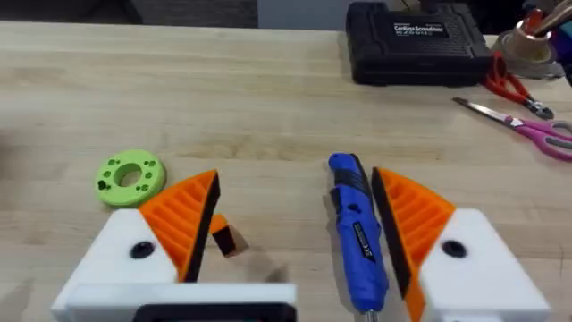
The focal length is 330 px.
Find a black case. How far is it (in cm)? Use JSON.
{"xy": [414, 47], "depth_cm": 54.4}
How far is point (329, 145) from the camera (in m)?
0.507
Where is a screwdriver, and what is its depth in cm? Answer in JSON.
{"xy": [358, 227], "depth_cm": 39.0}
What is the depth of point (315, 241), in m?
0.424
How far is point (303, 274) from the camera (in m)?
0.401
